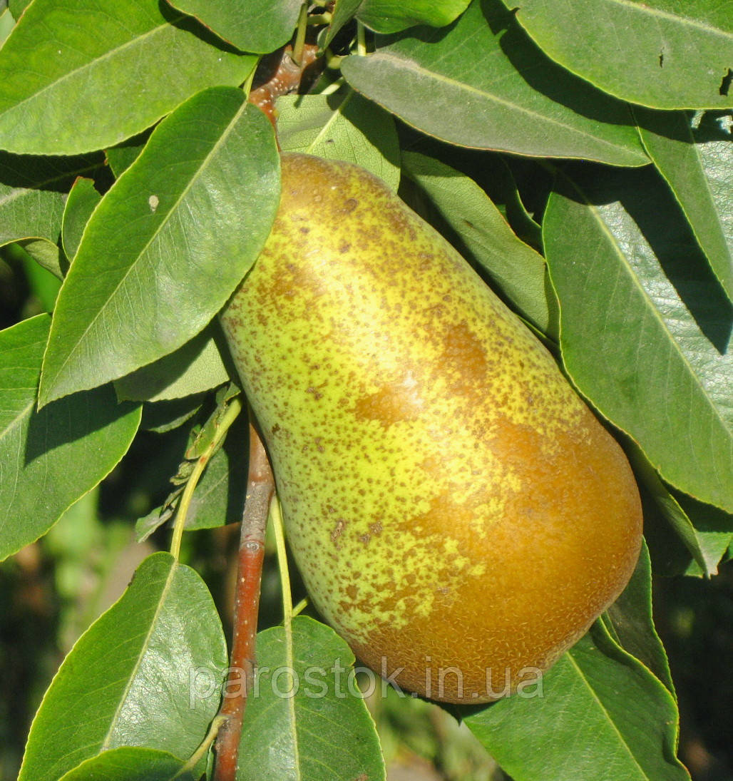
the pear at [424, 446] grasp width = 6.1 cm.
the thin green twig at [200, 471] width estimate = 0.2 cm.
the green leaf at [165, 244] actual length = 6.5 cm.
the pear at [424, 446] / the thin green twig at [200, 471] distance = 6.2 cm.
